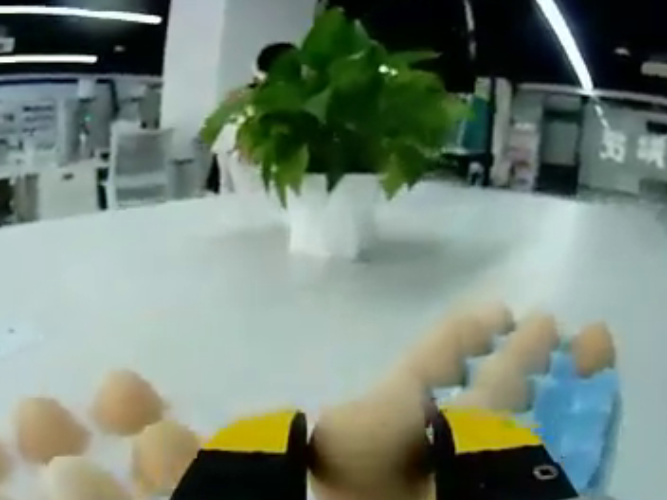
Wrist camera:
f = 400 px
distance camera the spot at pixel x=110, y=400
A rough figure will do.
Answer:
18 centimetres
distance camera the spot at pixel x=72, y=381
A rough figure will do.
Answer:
26 centimetres
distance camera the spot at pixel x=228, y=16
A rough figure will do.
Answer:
279 centimetres
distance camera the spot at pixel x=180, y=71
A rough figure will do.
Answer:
326 centimetres
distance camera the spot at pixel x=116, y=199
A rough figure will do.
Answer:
240 centimetres
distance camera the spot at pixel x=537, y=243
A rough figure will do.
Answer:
73 centimetres
